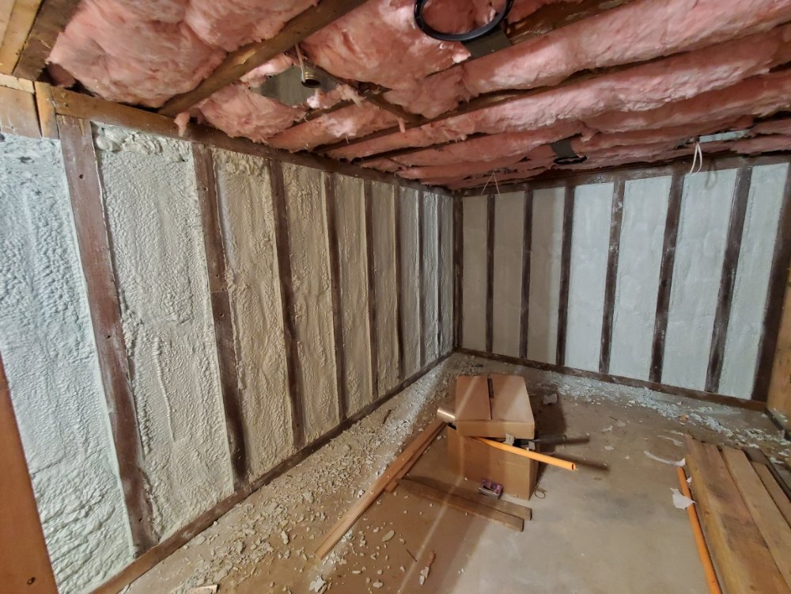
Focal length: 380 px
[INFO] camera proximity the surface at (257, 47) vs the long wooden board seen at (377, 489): surface at (257, 47)
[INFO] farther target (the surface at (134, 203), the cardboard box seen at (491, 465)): cardboard box seen at (491, 465)
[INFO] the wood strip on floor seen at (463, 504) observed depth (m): 1.78
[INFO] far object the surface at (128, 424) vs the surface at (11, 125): surface at (128, 424)
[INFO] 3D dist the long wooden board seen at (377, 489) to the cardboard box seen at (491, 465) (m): 0.58
